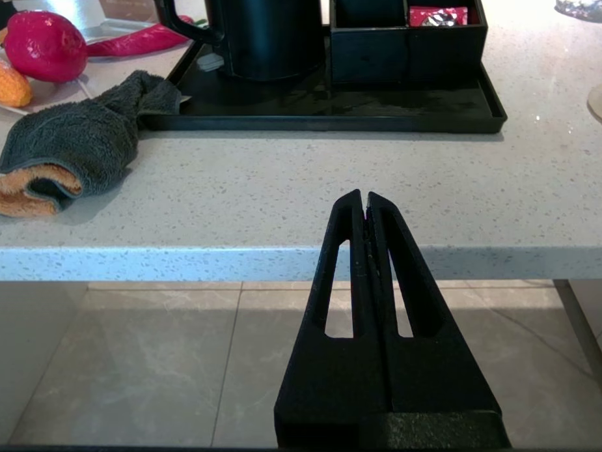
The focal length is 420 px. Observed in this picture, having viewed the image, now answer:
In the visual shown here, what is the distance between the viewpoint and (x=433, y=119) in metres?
0.400

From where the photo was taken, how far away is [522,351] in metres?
1.213

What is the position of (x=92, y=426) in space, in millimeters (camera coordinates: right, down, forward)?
(-582, 565, 1224)

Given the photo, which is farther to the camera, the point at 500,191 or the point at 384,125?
the point at 384,125

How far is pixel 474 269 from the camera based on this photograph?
0.315 m

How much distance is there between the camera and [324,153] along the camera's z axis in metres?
0.401

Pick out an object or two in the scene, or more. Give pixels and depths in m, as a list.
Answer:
- desk (301, 204): 0.354 m

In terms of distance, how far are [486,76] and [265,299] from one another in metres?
1.143

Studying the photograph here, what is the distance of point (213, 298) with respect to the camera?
148.8cm

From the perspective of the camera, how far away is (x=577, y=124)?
0.403 meters

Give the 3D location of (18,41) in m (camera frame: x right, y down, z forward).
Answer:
(-0.304, -0.200, 0.478)

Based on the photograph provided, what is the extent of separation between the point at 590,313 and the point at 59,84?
4.588ft

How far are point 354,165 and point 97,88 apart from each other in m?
0.341

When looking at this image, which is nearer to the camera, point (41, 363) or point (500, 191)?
point (500, 191)

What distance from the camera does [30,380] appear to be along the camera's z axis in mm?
1302

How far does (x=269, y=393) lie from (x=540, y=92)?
3.478ft

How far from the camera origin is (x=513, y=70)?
0.485m
